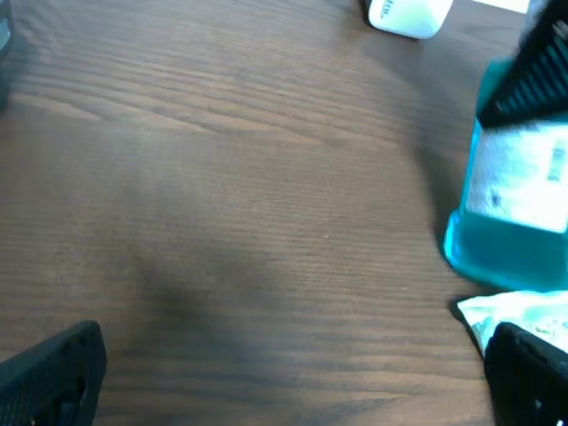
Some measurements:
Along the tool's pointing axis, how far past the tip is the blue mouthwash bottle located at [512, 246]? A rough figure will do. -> Roughly 13 cm ahead of the tips.
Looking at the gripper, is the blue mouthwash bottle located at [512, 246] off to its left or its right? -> I'm going with right.
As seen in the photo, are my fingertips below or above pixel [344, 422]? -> The fingertips appear above pixel [344, 422] in the photo.
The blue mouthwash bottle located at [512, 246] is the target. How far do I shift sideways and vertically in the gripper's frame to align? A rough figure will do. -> Move 13 cm right and 5 cm down.
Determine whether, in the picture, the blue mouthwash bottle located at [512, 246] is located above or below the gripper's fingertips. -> In the picture, the blue mouthwash bottle located at [512, 246] is above the gripper's fingertips.
